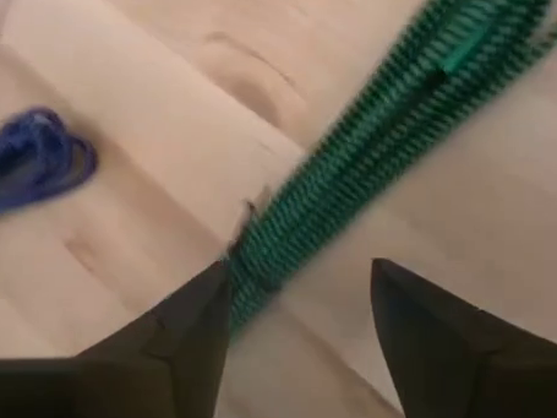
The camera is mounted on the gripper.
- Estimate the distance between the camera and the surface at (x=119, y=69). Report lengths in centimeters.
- Roughly 14.9 cm
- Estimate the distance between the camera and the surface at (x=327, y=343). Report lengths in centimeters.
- Roughly 12.9 cm
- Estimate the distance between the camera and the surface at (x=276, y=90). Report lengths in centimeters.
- Roughly 12.7 cm
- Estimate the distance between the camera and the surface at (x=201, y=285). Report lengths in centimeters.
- Roughly 8.4 cm
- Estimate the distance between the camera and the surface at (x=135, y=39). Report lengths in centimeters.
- Roughly 14.5 cm
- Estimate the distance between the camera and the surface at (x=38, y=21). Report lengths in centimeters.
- Roughly 16.1 cm
